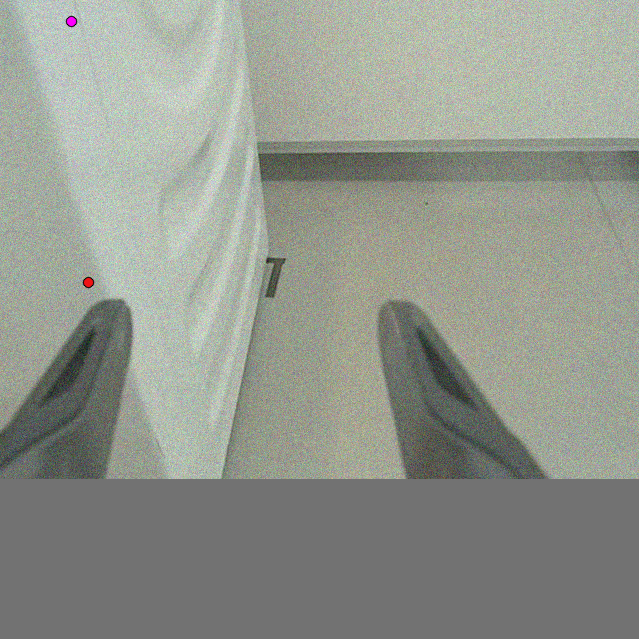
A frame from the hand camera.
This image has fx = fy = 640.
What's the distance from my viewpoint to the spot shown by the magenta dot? 0.283 meters
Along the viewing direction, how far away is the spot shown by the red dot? 0.309 meters
